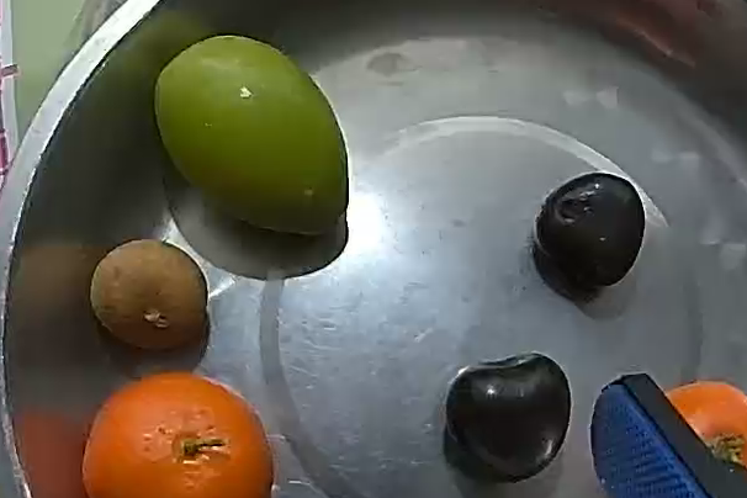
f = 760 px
**Question:** Which side edge, right or left, would the green fruit at column 243, row 123 leave the frame through if it took the longest horizontal path out?
Options: left | right
**Answer:** right

**Question:** If someone accidentally deleted half the image and the brown fuzzy fruit at column 147, row 290 survived, which half went, right or left?
Options: left | right
**Answer:** right

**Question:** Rotating the picture 90 degrees counterclockwise, which would sit farther right, the brown fuzzy fruit at column 147, row 290 or the green fruit at column 243, row 123?
Options: the brown fuzzy fruit | the green fruit
**Answer:** the brown fuzzy fruit

